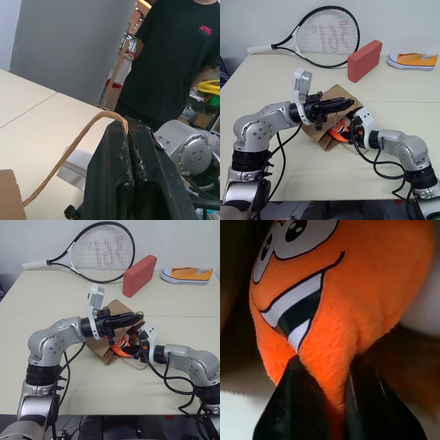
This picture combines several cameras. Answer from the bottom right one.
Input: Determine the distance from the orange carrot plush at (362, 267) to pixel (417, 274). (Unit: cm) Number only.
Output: 1.7
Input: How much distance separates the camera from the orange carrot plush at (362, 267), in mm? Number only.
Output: 79
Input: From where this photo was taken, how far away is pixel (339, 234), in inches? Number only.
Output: 3.4
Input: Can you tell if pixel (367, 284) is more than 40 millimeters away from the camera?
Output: Yes
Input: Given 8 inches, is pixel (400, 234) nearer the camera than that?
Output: Yes
